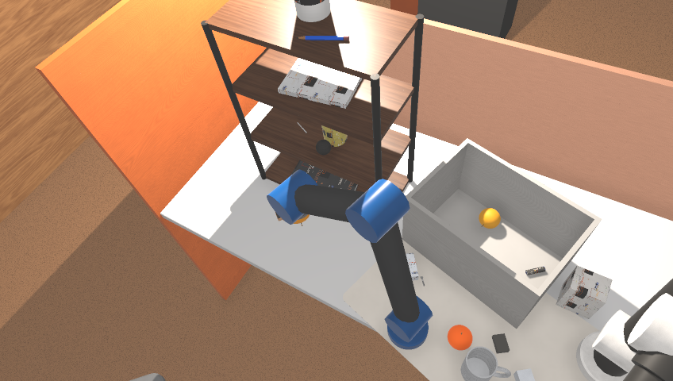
Of the spot at pixel <244, 210> and the mug @ <482, 365>, the shallower in depth is the mug @ <482, 365>.
Of the pencil @ <324, 37> and the spot at pixel <538, 249>, the shallower in depth is the pencil @ <324, 37>.
Of the spot at pixel <459, 181> and the spot at pixel <455, 261>, the shallower in depth is the spot at pixel <455, 261>.
